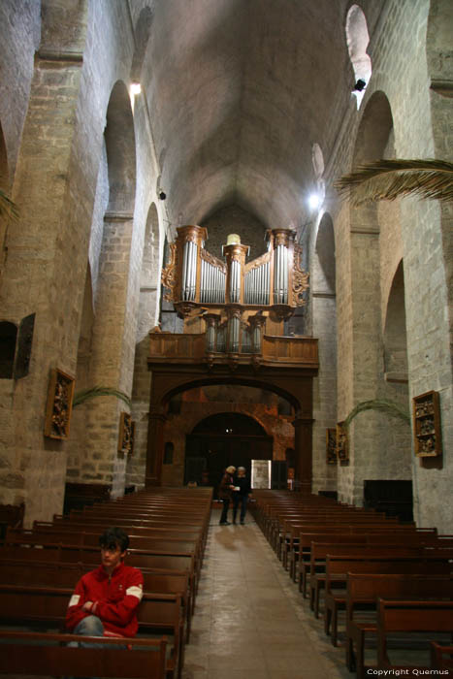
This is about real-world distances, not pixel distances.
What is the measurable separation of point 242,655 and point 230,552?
185 inches

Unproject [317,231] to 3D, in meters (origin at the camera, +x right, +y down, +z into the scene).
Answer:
(2.83, -3.35, 16.41)

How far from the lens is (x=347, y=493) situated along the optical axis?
11461 millimetres

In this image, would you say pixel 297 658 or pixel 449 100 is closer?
pixel 297 658

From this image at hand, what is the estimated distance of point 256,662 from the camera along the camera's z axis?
371 cm

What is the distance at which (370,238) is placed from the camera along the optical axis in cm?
1234

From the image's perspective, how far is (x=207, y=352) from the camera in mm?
15609

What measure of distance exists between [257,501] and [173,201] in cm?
1122

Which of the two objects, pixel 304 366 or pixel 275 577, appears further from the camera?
pixel 304 366

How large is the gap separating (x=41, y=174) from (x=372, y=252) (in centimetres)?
767

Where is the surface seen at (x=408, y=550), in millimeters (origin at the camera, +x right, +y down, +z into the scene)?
(1772, 2050, 5145)

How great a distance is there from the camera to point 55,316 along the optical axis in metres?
7.16

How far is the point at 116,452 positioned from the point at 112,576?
28.1 ft

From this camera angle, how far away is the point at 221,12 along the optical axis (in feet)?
44.4

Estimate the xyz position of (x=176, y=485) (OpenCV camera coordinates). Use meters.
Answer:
(-1.90, 5.49, 19.92)

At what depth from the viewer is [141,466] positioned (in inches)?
610

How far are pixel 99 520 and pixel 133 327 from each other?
739 centimetres

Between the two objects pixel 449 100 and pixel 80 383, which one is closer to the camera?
pixel 449 100

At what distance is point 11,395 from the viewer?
6.42 m

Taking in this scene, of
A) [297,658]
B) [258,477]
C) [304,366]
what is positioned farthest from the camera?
[258,477]

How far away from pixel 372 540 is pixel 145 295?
12.3 meters

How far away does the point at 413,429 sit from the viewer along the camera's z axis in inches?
309

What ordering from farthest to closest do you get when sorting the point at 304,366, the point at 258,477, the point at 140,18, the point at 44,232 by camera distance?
the point at 258,477
the point at 304,366
the point at 140,18
the point at 44,232
